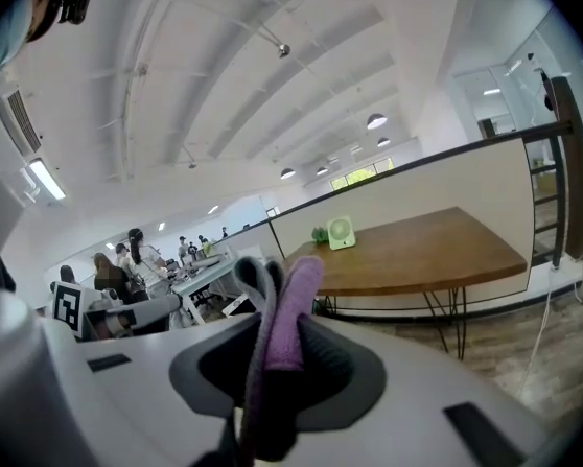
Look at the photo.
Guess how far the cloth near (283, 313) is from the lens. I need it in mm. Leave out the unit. 91
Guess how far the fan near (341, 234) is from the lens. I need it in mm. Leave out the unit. 787
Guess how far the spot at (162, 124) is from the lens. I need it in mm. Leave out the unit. 2266
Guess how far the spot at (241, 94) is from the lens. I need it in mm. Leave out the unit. 2711
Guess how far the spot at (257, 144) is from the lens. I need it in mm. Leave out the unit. 4822
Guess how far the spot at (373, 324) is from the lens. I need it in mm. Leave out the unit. 1031
